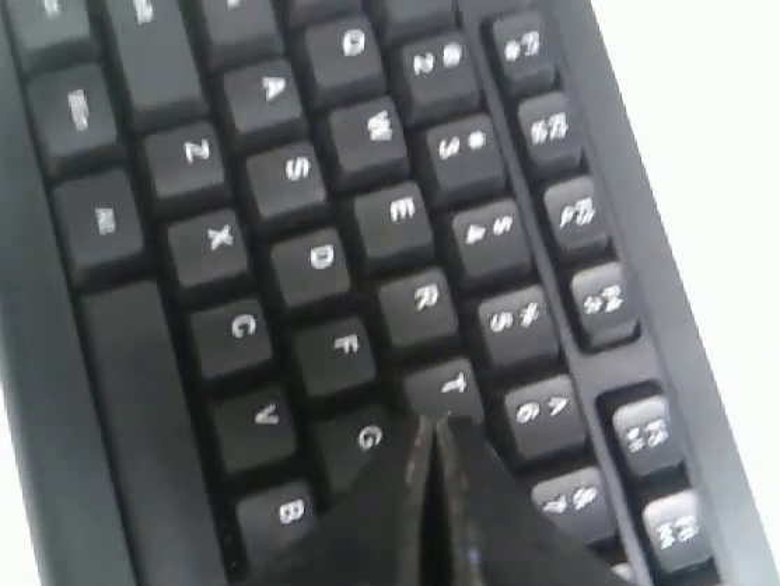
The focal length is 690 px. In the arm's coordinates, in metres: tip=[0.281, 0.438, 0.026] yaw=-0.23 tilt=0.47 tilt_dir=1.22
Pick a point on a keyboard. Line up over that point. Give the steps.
Keyboard: at (287, 184)
Where the gripper would land: (424, 484)
Error right in the picture ~ -0.031 m
Error up in the picture ~ 0.061 m
Picture right, in the arm's axes = (cos(yaw), sin(yaw)) = (cos(-0.23), sin(-0.23)) = (0.974, -0.228)
Picture up, in the arm's axes = (-sin(yaw), cos(yaw)) = (0.228, 0.974)
Move = error right * picture right + error up * picture up = -0.031 * (0.974, -0.228) + 0.061 * (0.228, 0.974) = (-0.016, 0.066) m
Goal = tip + move = (0.281, 0.438) + (-0.016, 0.066) = (0.265, 0.504) m
Distance to move = sqrt((-0.016)**2 + 0.066**2) = 0.068 m
Lined up to begin with (within 0.02 m)? 0.068 >= 0.02, so no
